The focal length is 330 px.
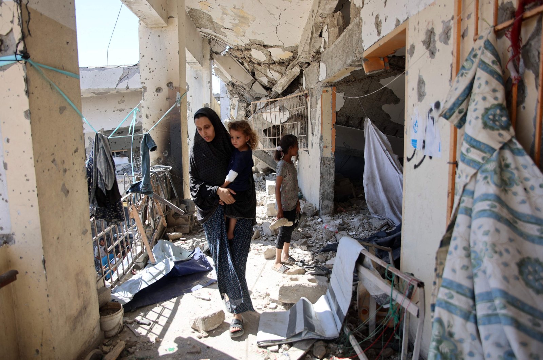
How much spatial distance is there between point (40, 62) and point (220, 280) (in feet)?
5.93

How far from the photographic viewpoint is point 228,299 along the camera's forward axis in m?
2.57

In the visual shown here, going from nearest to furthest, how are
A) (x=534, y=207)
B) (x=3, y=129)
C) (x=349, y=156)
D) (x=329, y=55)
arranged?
(x=534, y=207), (x=3, y=129), (x=329, y=55), (x=349, y=156)

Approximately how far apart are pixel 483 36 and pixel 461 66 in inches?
9.8

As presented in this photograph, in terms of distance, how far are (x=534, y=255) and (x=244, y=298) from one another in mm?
1872

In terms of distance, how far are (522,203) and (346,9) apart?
4610 millimetres

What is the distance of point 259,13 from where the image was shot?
5953mm

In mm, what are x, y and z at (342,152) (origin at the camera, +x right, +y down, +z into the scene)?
(1613, -638, 7539)

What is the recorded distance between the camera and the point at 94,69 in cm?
970

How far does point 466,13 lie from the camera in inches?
65.6

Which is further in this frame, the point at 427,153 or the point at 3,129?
the point at 427,153

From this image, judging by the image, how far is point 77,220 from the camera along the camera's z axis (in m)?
1.99

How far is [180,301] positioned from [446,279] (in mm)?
2324

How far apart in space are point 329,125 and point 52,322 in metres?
4.39

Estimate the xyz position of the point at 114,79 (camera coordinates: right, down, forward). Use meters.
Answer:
(-4.60, -2.96, 9.72)

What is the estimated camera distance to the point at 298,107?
6551mm

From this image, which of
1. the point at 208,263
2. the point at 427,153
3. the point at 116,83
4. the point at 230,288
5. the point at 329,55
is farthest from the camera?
the point at 116,83

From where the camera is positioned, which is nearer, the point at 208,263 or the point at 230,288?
the point at 230,288

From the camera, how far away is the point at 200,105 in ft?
25.5

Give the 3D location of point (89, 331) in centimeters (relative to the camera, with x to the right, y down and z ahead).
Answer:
(-115, 96, 208)

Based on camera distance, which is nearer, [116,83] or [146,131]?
[146,131]

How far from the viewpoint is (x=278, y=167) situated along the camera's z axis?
3463mm

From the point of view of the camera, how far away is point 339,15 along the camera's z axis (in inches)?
175
